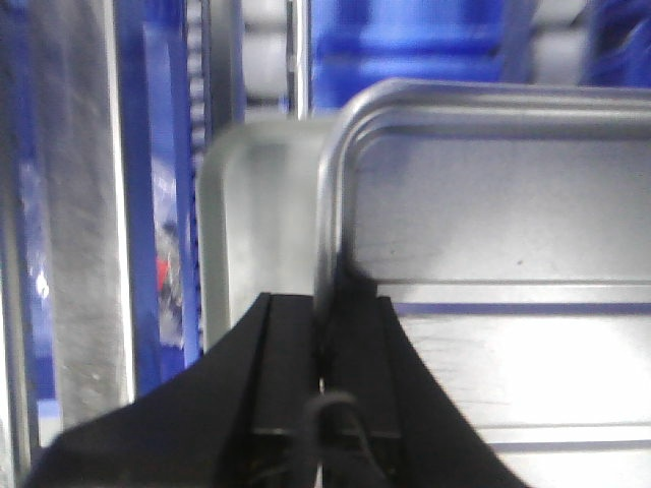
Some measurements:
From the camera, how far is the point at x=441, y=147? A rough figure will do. 13 centimeters
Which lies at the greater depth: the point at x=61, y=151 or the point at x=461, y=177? the point at x=61, y=151
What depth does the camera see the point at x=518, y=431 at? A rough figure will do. 15 centimeters
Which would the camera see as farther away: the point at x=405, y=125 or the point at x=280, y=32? the point at x=280, y=32
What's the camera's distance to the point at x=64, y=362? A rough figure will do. 22 centimeters
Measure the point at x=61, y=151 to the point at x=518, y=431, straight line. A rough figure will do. 20 centimeters
